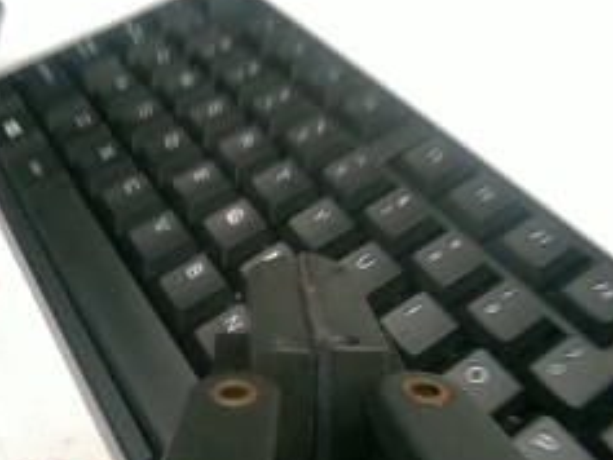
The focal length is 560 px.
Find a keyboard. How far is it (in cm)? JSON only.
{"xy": [190, 148], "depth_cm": 17.4}
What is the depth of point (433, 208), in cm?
15.6
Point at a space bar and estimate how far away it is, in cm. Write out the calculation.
Position in the image: (143, 360)
Endpoints: (88, 327), (143, 298)
Apparent size = √((143 − 88)² + (327 − 298)²) = 62 px
Actual size ≈ 1.6 cm
Distance from the camera = focal length × actual size ÷ apparent size = 560 × 1.6 ÷ 62 = 14.5 cm
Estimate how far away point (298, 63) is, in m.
0.19
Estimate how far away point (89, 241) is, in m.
0.16
